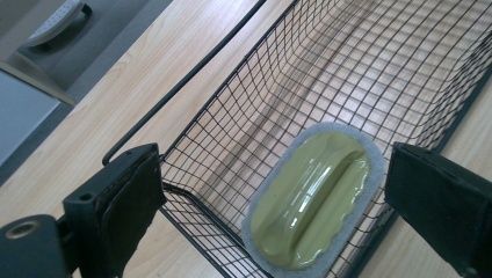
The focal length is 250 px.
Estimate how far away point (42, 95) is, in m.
1.144
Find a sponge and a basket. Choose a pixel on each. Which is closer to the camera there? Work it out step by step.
Sponge: pixel (313, 195), depth ≈ 18.4 cm
Basket: pixel (375, 66), depth ≈ 25.1 cm
Depths: 18.4 < 25.1
Closer: sponge
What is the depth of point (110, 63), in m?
1.352
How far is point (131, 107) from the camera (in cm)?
33.0
